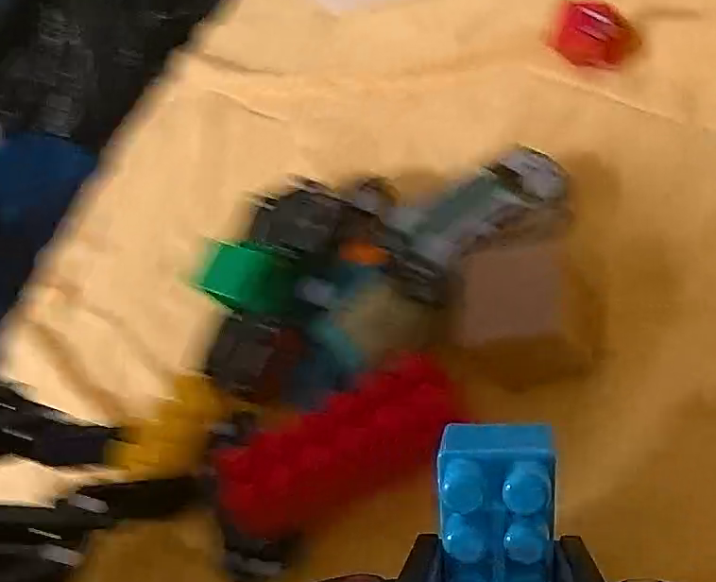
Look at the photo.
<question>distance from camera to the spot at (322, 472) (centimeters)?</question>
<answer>approximately 19.6 cm</answer>
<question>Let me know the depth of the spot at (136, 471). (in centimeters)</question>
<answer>approximately 25.7 cm</answer>
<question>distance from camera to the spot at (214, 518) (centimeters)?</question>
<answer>approximately 23.0 cm</answer>
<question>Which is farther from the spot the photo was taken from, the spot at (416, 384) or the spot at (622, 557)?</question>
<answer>the spot at (416, 384)</answer>
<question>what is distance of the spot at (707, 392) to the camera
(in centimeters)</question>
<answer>approximately 16.1 cm</answer>
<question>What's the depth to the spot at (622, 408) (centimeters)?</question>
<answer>approximately 17.5 cm</answer>
